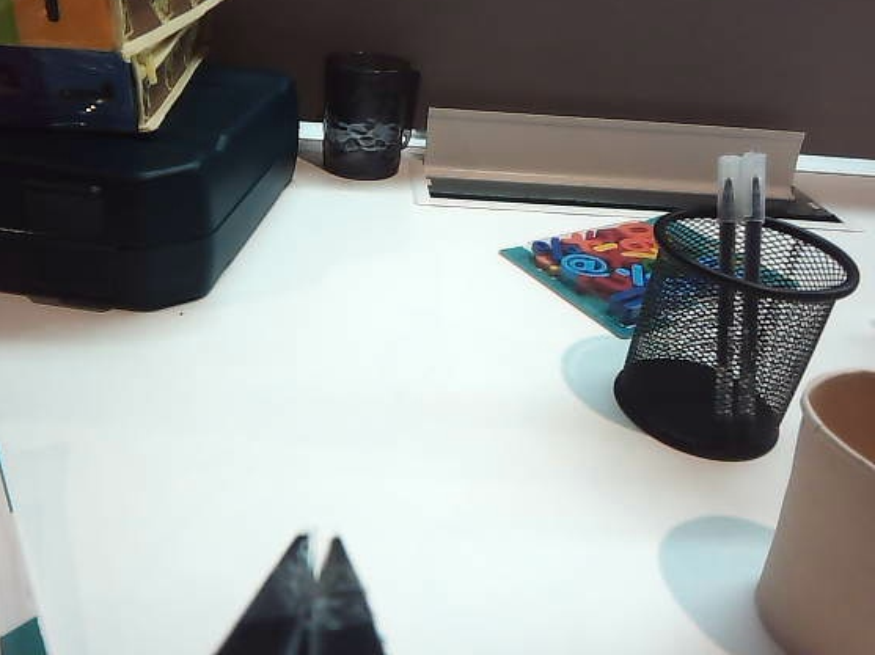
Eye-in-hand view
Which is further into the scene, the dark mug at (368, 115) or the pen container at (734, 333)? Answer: the dark mug
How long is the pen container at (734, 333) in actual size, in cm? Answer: 12.5 centimeters
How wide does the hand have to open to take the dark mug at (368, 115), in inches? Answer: 3.6 inches
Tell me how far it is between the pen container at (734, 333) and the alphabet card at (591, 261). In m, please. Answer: 0.185 meters
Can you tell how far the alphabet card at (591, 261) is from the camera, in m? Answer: 0.510 meters
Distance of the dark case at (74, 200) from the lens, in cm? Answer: 39.4 centimeters
